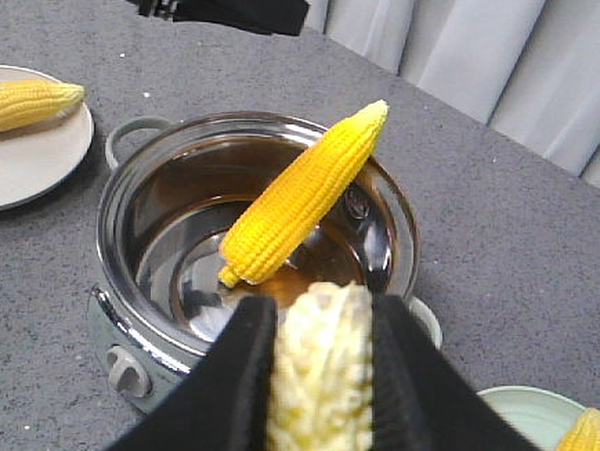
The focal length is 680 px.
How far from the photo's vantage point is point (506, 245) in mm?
703

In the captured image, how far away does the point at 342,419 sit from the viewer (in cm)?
9.5

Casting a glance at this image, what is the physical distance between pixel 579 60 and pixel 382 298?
2.326 ft

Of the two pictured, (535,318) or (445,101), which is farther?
(445,101)

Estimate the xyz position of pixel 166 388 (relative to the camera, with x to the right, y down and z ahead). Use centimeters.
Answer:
(-8.4, 10.3, 45.1)

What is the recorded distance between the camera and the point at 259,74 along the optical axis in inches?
32.15

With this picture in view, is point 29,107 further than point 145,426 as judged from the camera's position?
Yes

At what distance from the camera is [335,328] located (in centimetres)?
10.4

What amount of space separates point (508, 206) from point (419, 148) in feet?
0.388

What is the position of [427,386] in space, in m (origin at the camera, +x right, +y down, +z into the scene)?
(0.016, 0.020, 0.087)

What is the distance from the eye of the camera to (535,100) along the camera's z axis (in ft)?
2.569

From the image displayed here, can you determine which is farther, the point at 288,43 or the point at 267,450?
the point at 288,43

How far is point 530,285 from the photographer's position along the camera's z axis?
674 mm

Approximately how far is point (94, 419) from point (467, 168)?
0.468 metres

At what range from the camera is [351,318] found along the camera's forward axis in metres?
0.107

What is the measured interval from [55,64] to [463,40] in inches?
18.22

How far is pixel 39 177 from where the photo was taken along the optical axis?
2.140ft

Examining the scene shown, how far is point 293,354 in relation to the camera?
0.098 metres

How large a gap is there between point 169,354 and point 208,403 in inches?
14.37

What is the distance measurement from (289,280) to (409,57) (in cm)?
37.9

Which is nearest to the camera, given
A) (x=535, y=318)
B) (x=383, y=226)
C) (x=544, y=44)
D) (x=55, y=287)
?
(x=383, y=226)

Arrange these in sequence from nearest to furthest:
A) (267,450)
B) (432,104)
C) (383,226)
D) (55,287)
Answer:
(267,450), (383,226), (55,287), (432,104)

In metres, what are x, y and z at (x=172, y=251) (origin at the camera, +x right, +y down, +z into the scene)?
(-0.105, 0.021, 0.576)
